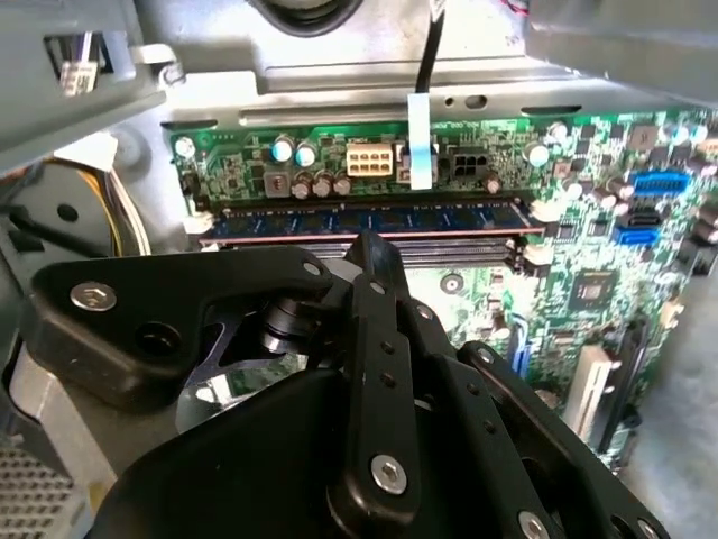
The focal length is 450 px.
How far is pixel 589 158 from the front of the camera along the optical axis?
0.19m

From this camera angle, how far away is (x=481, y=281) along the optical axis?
8.80 inches

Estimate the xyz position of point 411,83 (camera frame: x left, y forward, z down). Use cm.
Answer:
(-2.3, 18.9, -7.9)

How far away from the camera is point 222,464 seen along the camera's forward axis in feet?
0.20

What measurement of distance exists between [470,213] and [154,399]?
14.7cm

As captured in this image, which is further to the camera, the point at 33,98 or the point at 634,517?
the point at 33,98

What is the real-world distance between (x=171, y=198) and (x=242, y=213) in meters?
0.05

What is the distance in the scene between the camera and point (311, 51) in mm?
185

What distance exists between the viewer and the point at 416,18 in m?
0.18

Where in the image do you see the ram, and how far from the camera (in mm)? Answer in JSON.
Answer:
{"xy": [448, 219], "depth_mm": 180}

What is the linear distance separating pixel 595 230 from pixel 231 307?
0.593ft

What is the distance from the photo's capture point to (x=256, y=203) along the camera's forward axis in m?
0.20

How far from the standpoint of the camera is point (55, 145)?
0.12 metres

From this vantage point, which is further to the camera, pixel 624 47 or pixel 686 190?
pixel 686 190

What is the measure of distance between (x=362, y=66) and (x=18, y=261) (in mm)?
204

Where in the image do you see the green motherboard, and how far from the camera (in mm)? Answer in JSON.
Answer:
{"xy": [585, 281], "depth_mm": 222}

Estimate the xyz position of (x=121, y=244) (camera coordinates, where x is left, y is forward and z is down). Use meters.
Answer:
(0.114, 0.213, -0.012)

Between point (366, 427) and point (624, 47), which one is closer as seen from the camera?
point (366, 427)

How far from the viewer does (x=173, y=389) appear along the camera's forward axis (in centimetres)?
6.8
